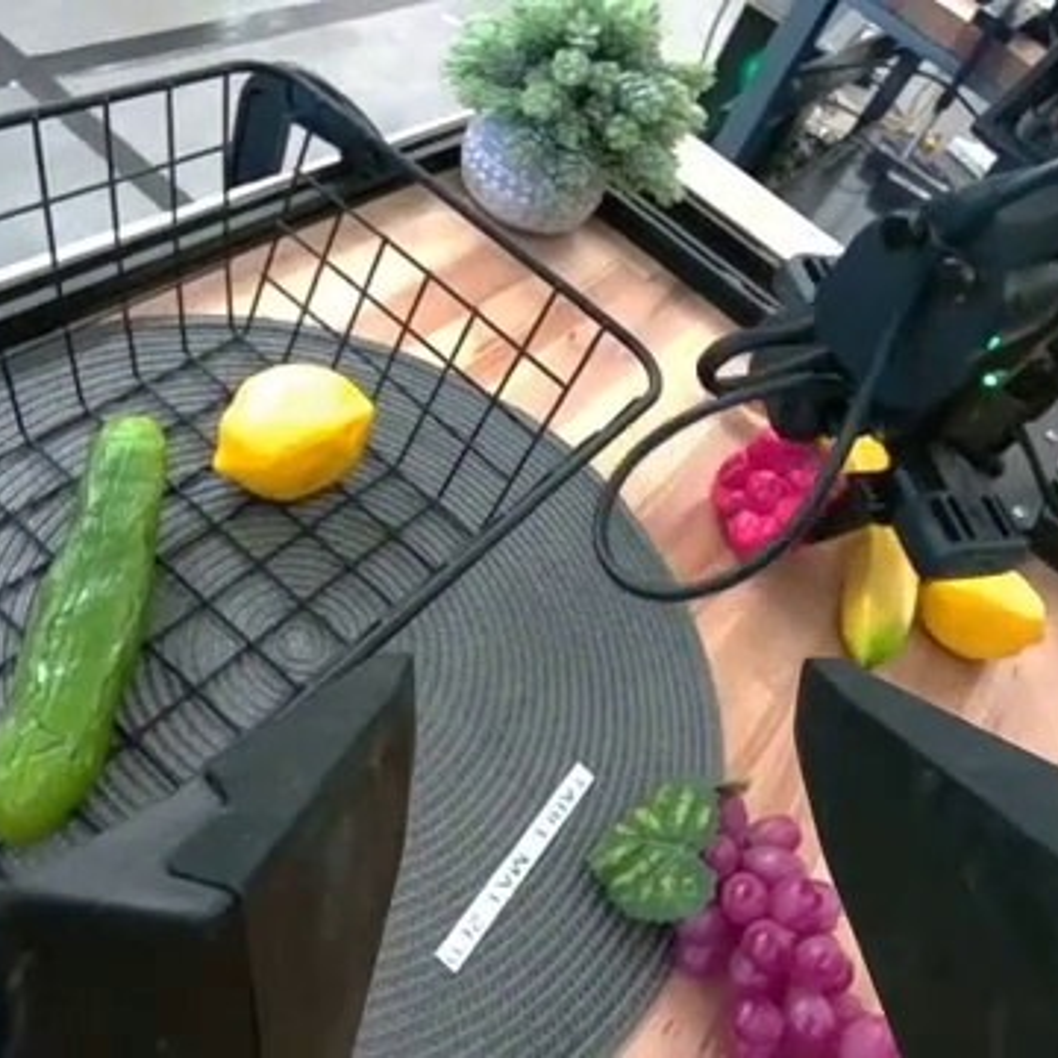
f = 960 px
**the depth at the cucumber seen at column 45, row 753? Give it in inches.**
~11.3 in.

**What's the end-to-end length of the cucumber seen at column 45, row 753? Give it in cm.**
~15.9 cm.

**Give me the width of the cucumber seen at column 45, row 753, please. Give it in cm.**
~3.4 cm.

